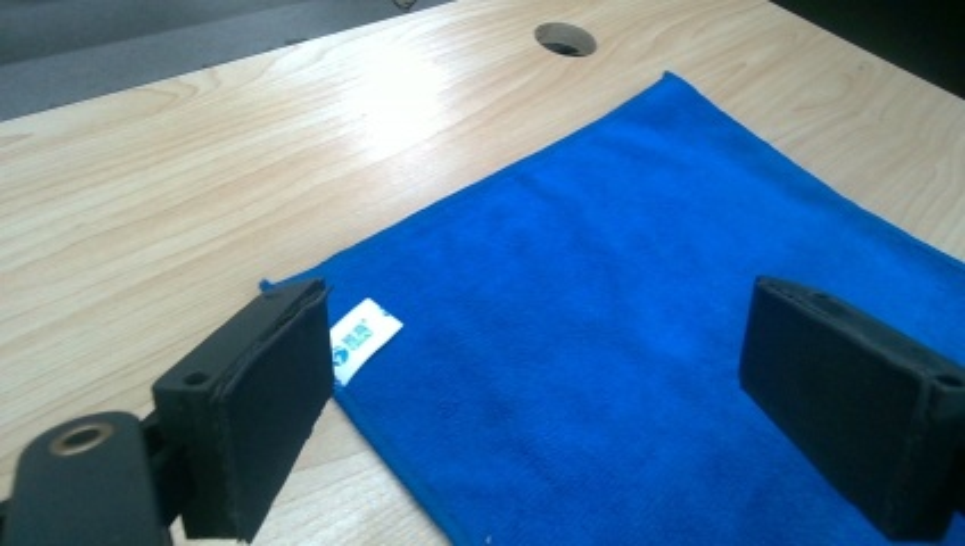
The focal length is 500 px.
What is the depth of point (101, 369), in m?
0.184
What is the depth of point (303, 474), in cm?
17.3
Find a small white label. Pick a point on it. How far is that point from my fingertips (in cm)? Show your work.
Where the fingertips would meet: pixel (525, 305), depth ≈ 11.4 cm
Small white label: pixel (363, 337), depth ≈ 20.5 cm
Ahead = object depth - fingertip depth = 20.5 - 11.4 = 9.1 cm
Right of the fingertips ≈ -5.9 cm
Down from the fingertips ≈ 1.9 cm
Distance = √(ahead² + right² + down²) = √(9.1² + (-5.9)² + 1.9²) = 11.0 cm
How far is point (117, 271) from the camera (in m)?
0.209
